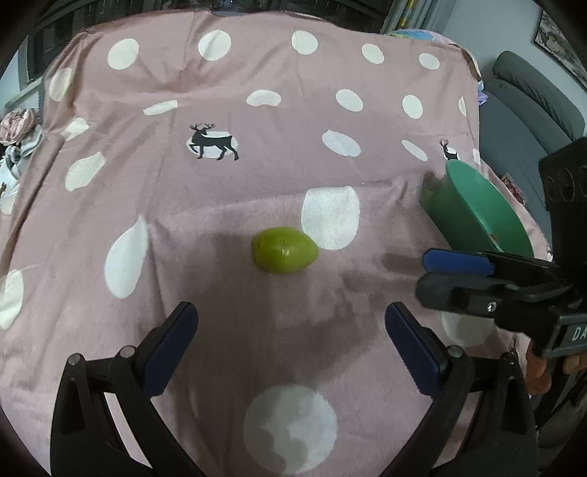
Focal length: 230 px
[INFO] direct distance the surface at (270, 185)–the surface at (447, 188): 209 millimetres
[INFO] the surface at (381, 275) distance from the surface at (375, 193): 91 millimetres
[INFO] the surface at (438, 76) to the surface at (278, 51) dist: 468 millimetres
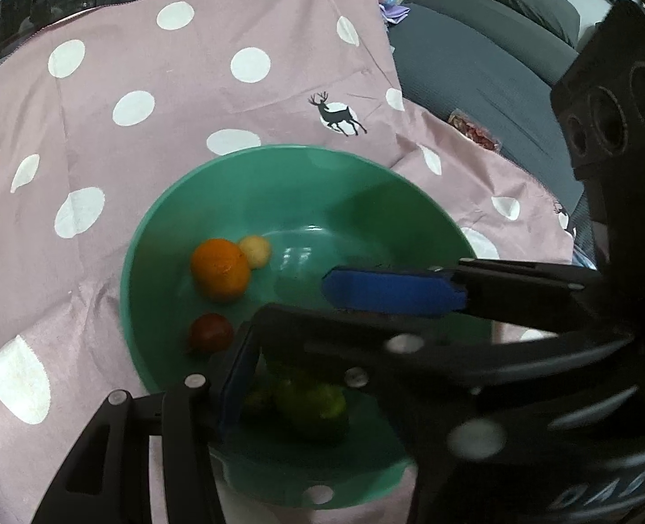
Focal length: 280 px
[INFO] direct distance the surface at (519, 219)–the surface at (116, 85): 729 millimetres
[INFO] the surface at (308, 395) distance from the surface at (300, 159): 161 millimetres
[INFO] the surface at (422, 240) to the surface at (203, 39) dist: 459 millimetres
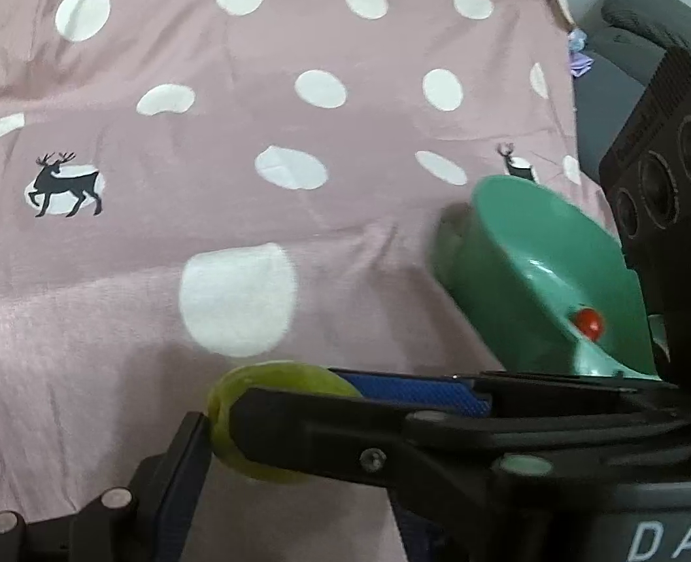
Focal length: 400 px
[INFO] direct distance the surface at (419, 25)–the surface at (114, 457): 667 millimetres
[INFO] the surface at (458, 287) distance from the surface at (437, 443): 216 millimetres
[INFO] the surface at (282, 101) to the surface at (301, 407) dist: 441 millimetres
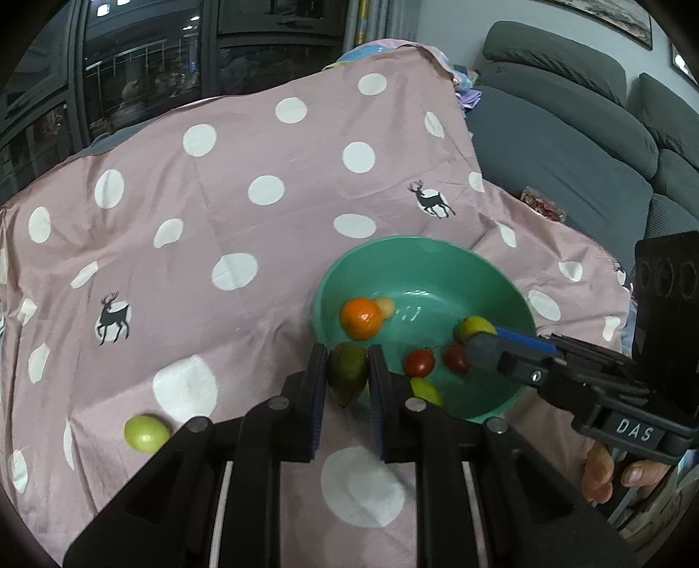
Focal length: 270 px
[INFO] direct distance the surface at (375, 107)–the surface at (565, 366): 589 millimetres
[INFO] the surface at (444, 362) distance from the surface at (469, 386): 37 millimetres
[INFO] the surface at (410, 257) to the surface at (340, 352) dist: 206 millimetres
